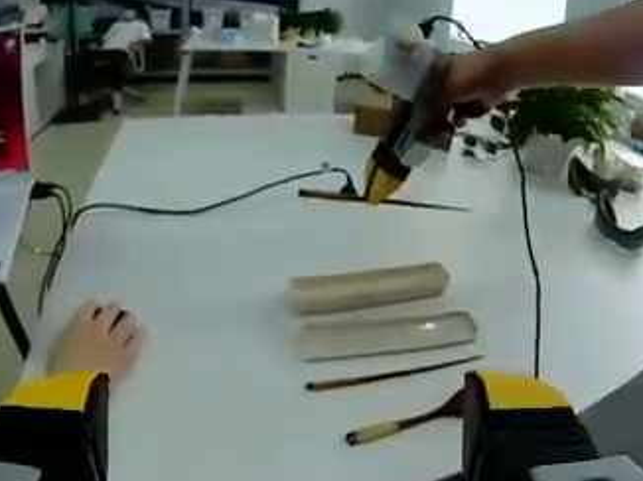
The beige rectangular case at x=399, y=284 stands 2.4 centimeters high.
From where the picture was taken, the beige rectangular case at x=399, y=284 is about 57.1 centimeters away.
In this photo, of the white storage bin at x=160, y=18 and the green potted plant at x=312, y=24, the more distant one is the white storage bin.
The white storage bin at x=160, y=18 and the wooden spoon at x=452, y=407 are 579.3 centimeters apart.
